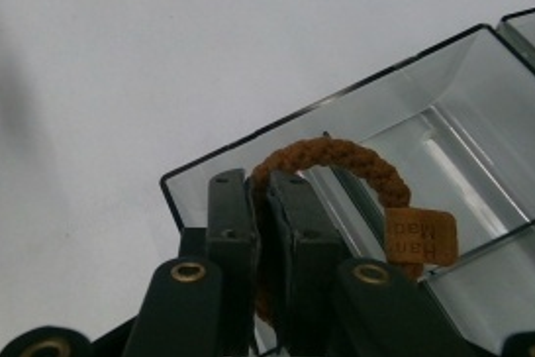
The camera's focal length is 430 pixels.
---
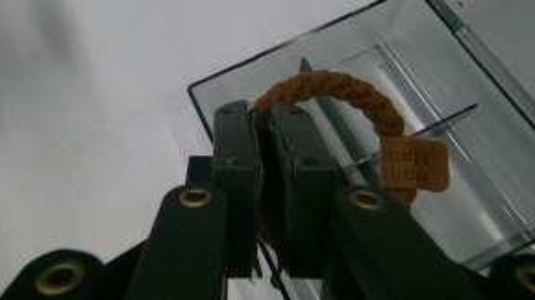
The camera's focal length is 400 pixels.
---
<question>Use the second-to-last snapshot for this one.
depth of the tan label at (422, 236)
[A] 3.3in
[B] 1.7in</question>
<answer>[A]</answer>
